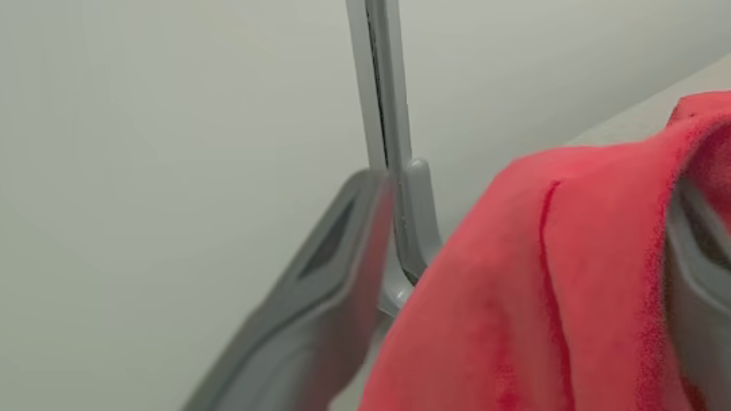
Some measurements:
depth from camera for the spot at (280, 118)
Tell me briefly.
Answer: The spot at (280, 118) appears at a camera distance of 29.7 inches.
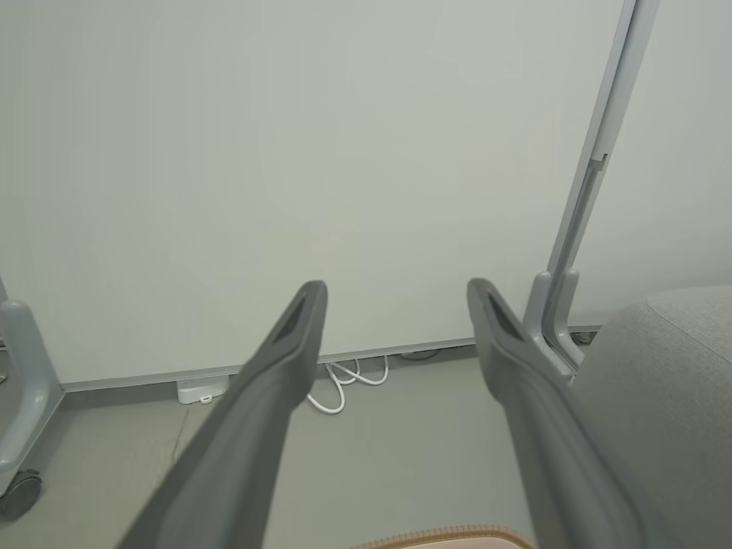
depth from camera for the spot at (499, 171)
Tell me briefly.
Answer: The spot at (499, 171) appears at a camera distance of 25.9 inches.
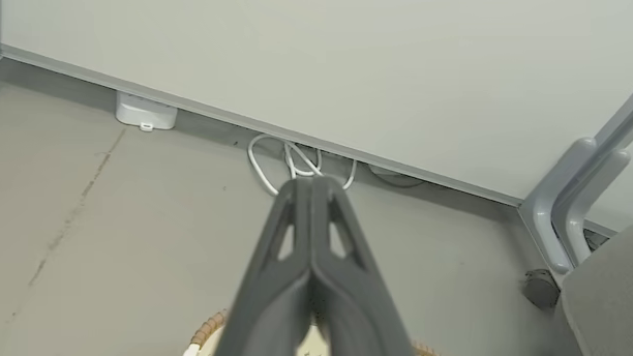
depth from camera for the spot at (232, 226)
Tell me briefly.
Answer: The spot at (232, 226) appears at a camera distance of 29.1 inches.
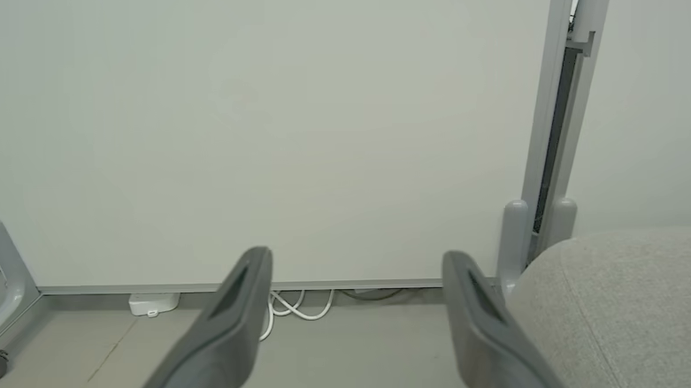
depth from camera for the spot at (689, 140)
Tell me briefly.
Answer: The spot at (689, 140) appears at a camera distance of 25.7 inches.
